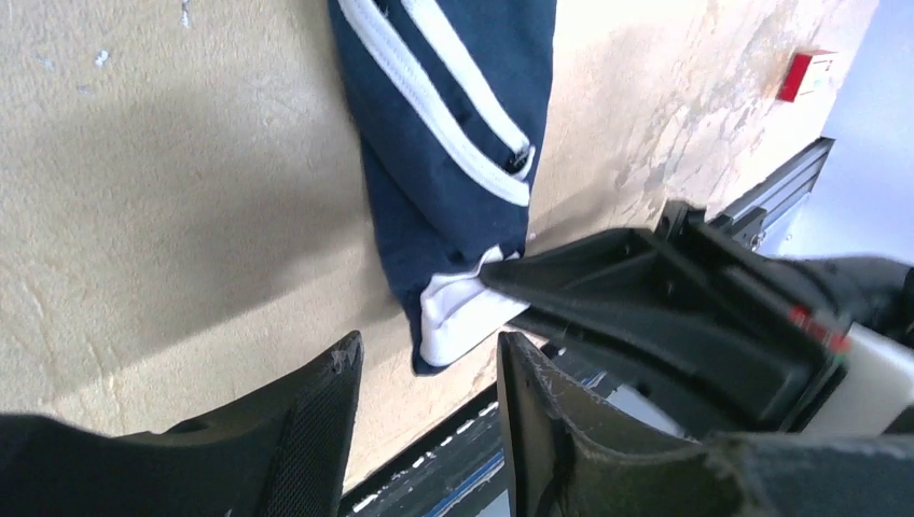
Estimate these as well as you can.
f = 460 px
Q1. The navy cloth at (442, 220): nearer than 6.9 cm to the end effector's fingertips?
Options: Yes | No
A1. Yes

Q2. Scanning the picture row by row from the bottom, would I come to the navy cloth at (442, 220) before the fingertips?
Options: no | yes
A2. no

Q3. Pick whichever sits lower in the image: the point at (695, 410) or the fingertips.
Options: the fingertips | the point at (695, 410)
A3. the point at (695, 410)

